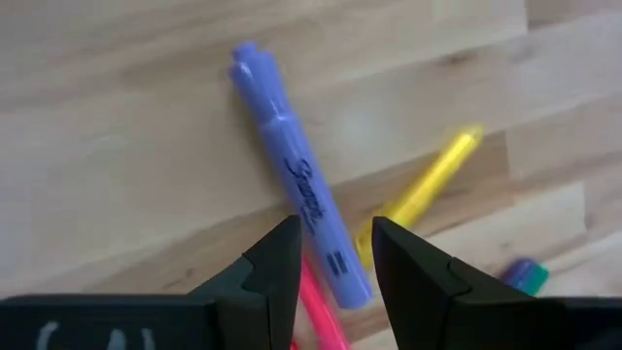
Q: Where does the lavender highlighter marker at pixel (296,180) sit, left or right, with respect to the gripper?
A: Left.
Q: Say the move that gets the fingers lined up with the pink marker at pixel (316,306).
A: Left by 0.9 cm, then down by 5.5 cm.
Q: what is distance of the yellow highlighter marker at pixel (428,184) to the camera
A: 14.9 cm.
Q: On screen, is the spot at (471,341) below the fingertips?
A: Yes.
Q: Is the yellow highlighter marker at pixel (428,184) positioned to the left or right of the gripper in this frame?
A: Right.
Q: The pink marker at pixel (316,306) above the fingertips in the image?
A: No.
